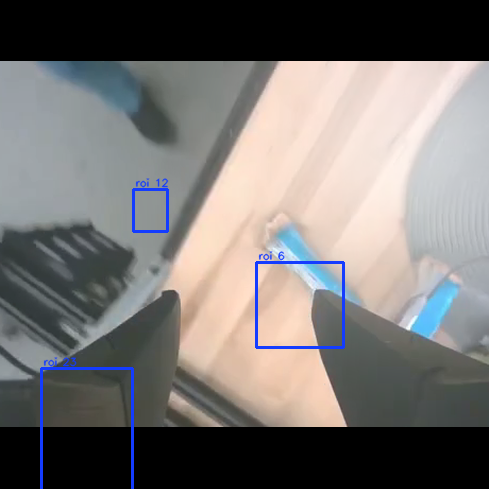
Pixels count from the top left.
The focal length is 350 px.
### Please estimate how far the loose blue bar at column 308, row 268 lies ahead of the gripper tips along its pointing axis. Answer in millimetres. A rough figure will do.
219 millimeters

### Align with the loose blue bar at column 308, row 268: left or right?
right

